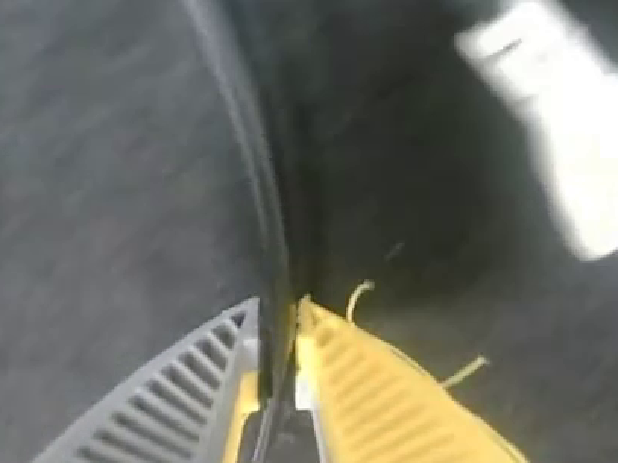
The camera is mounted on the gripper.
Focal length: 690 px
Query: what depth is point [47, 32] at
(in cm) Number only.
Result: 10.1
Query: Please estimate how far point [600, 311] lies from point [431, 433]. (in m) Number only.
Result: 0.056
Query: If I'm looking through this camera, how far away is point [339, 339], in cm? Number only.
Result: 12.0
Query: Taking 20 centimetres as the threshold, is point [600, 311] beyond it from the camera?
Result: no
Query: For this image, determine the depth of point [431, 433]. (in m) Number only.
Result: 0.095
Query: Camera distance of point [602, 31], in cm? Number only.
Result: 9.6
